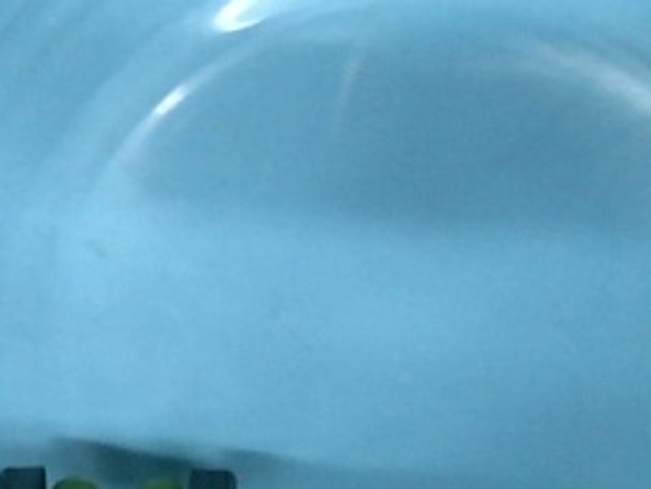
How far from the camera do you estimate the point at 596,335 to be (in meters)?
0.164

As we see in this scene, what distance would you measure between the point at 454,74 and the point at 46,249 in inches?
2.82

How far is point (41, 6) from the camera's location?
0.146 m

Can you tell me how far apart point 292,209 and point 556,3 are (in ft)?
0.166

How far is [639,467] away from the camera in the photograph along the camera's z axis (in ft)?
0.555

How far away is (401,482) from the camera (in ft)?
0.557

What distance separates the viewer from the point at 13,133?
153mm

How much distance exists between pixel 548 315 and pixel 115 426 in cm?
7.4

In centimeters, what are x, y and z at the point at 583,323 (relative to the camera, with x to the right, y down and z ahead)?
(4.0, 1.2, 16.4)

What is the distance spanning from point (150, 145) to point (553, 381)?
0.075 metres

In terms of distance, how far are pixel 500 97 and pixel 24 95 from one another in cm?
7.5

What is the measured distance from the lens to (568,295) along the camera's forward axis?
0.534 ft

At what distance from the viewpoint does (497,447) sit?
168 mm

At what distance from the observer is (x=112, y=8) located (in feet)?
0.488

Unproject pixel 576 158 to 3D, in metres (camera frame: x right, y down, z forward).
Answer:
(0.038, -0.013, 0.158)

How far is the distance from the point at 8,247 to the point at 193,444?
0.151 ft

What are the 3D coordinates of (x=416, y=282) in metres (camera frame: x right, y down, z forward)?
(0.014, 0.006, 0.162)

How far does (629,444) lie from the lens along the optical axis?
0.552ft
